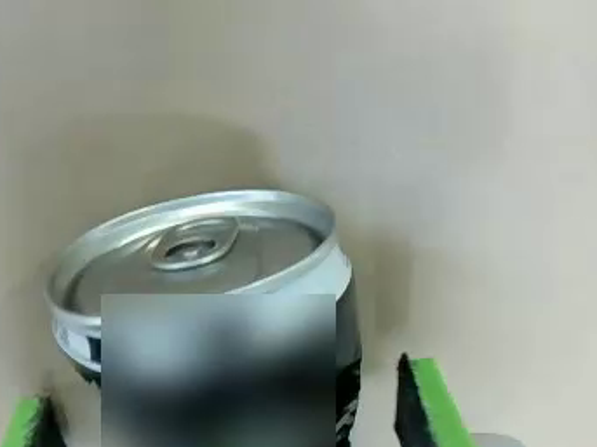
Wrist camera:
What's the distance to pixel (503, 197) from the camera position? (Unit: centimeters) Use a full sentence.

The camera sees pixel (503, 197) at a depth of 15.8 cm.

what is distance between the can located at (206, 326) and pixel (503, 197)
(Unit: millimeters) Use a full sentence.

Measured point to point, the can located at (206, 326) and pixel (503, 197) are 96 mm apart.

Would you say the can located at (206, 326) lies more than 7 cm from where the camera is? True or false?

true

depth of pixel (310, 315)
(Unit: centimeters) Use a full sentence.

The camera sees pixel (310, 315) at a depth of 9.8 cm.

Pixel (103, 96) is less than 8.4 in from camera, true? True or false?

true

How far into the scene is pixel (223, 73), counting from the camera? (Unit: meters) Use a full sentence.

Measured from the camera, pixel (223, 73) is 0.129 m away.

